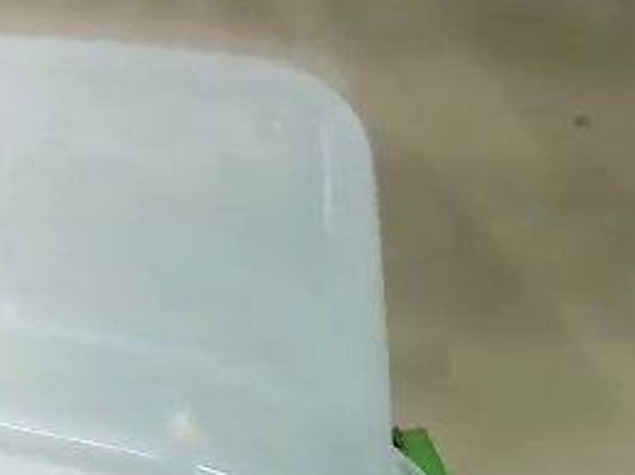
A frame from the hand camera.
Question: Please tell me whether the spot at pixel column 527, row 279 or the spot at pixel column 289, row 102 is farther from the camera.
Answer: The spot at pixel column 527, row 279.

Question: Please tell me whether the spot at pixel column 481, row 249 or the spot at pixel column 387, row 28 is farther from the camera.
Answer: The spot at pixel column 481, row 249.

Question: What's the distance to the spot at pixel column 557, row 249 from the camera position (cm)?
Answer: 18.2 cm.

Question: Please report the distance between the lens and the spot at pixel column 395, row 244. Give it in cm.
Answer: 18.7 cm.

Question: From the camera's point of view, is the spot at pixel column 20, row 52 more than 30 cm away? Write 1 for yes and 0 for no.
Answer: 0

